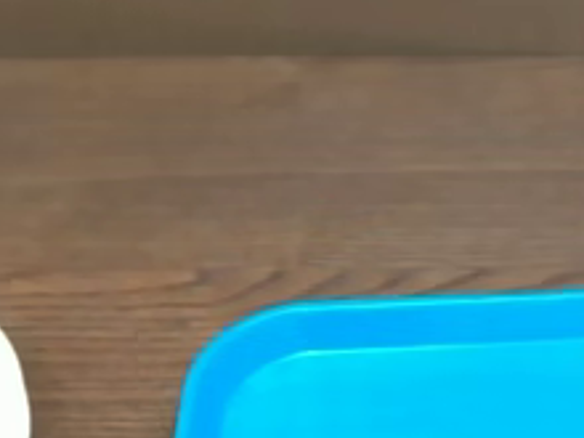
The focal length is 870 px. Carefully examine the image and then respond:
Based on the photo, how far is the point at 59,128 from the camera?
53.3cm

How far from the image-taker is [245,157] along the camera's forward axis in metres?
0.492

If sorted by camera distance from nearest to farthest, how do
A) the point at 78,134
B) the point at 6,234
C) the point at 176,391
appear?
the point at 176,391
the point at 6,234
the point at 78,134

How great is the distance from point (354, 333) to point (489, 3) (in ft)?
1.037

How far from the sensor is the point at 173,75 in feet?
1.943

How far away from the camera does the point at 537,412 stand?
31.5cm

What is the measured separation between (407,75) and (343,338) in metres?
0.270

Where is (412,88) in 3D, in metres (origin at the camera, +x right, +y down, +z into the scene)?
(0.080, -0.085, 0.554)

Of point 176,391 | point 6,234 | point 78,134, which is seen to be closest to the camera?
point 176,391

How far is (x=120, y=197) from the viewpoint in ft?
1.525

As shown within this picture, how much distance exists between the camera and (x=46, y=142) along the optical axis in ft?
1.710

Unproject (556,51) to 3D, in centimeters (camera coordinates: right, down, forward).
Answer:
(18.9, -11.9, 59.3)

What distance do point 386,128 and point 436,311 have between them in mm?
183

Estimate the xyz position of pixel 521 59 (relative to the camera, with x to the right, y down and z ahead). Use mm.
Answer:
(162, -112, 586)

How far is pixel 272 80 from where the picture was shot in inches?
22.69

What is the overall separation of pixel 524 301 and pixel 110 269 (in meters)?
0.190

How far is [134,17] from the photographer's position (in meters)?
0.614

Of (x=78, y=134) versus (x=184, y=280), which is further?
(x=78, y=134)

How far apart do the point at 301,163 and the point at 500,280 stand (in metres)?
0.145

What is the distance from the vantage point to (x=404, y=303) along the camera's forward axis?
354 millimetres

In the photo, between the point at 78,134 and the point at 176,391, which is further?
the point at 78,134

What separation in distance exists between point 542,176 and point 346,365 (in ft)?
0.583
